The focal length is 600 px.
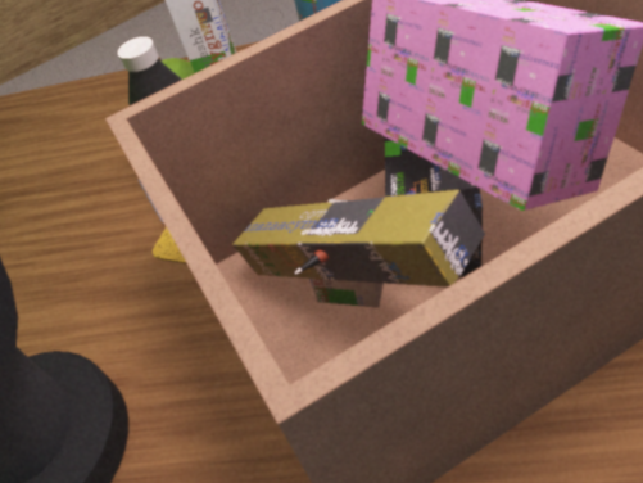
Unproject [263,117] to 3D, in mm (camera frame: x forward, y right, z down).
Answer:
(450, -44, -94)

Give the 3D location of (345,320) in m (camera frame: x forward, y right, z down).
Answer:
(0.458, 0.018, 0.060)

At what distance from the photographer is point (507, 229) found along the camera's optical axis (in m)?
0.486

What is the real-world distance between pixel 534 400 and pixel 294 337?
0.570 ft

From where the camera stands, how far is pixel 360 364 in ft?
0.801

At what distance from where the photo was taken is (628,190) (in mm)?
276

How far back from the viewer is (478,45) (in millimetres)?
332

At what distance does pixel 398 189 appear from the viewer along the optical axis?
16.79 inches

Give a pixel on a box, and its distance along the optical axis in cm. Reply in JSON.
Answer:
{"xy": [499, 87], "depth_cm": 32.5}

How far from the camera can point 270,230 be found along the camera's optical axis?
44.7 cm

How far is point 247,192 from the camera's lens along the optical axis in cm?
48.7

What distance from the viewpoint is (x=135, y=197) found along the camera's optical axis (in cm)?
60.4
